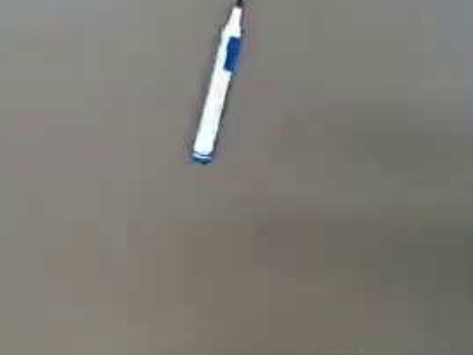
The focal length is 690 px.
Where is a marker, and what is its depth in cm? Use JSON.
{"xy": [218, 83], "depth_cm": 56.0}
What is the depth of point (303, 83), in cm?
56.4
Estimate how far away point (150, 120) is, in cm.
57.7
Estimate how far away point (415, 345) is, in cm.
59.3
